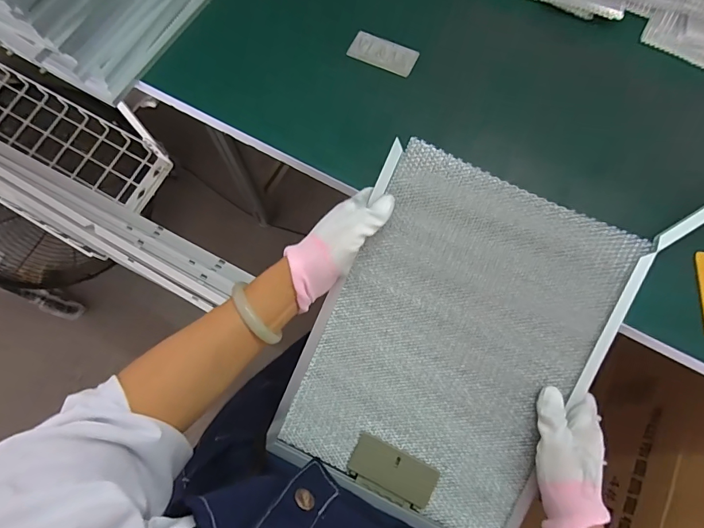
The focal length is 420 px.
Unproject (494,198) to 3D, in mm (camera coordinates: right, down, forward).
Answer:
(140, -64, 407)

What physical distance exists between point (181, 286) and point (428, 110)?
39.4cm

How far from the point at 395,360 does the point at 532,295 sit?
14.9cm

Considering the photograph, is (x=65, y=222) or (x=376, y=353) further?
(x=65, y=222)

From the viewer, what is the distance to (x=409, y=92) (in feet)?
1.59

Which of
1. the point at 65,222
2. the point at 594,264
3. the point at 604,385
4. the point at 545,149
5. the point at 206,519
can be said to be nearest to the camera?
the point at 206,519

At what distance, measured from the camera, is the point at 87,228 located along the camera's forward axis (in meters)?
0.59

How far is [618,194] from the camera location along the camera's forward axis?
0.43 meters

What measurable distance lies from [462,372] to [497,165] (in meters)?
0.22

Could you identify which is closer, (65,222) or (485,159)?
(485,159)

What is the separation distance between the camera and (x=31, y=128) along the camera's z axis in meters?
0.70

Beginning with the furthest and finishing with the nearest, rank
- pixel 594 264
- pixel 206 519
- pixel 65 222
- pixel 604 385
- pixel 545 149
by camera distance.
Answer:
pixel 604 385
pixel 65 222
pixel 545 149
pixel 594 264
pixel 206 519

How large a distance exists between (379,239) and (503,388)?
190mm

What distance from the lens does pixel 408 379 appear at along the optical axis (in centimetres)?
41.8

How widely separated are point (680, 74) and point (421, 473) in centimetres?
53.7

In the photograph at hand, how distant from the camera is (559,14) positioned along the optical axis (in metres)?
0.50

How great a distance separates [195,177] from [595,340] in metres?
1.10

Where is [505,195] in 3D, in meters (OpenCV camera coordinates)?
(0.150, -0.067, 0.406)

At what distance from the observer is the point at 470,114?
1.534ft

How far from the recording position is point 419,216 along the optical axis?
1.339 feet

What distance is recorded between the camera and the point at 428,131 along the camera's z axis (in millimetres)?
471

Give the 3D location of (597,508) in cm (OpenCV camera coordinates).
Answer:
(20.1, 20.1, 34.1)

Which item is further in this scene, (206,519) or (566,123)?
(566,123)
